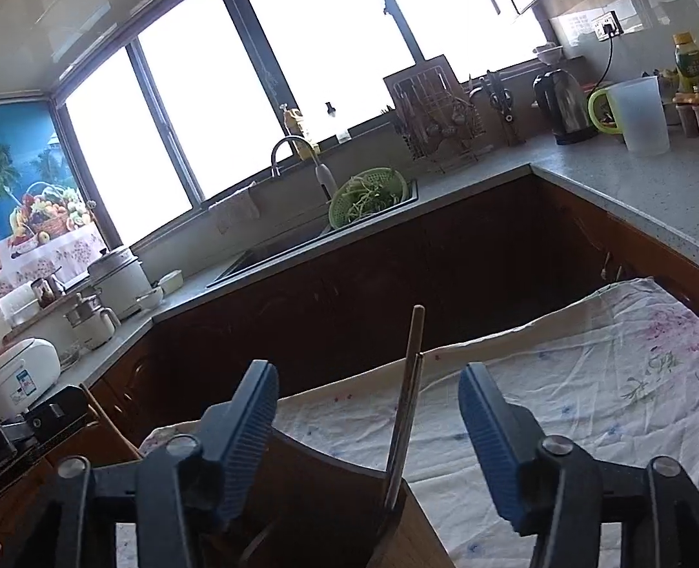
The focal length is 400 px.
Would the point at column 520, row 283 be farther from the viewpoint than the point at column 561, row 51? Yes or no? No.
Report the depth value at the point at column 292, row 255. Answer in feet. 4.0 feet from the camera.
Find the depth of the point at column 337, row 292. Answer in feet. Estimated at 4.1 feet.
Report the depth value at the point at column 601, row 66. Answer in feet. The depth is 3.8 feet.
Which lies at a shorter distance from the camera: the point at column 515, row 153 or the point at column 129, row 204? Pretty sure it's the point at column 515, row 153.
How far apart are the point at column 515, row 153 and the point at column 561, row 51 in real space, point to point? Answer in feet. 2.4 feet
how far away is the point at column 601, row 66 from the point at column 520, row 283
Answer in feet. approx 3.2 feet
